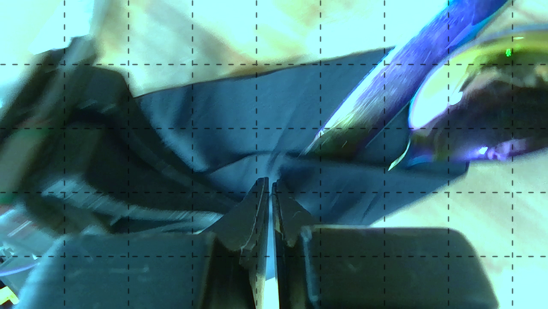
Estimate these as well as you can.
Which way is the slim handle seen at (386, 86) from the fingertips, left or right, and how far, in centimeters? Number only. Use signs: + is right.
4.4

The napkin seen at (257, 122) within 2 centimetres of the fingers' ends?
nope

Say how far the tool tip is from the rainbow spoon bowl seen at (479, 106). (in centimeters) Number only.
9.7

